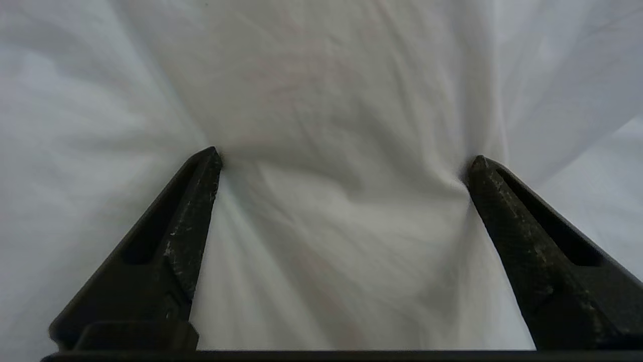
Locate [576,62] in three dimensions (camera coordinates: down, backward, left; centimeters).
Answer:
(-6.2, -16.5, -13.1)

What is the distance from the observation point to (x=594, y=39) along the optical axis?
0.163m

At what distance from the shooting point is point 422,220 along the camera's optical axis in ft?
0.435

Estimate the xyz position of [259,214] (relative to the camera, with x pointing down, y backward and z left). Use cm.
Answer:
(1.3, -13.2, 2.5)

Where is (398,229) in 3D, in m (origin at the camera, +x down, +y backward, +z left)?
(0.018, -0.131, -0.031)

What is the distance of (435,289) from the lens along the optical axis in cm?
13.3

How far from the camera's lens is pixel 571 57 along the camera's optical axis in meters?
0.164

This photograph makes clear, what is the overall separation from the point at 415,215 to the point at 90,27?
0.147 metres

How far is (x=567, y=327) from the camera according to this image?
74mm

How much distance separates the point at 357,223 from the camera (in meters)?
0.126

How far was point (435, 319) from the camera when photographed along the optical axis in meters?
0.137

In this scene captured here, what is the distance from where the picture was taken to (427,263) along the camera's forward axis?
0.435 ft

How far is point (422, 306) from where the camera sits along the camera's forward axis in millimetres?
135
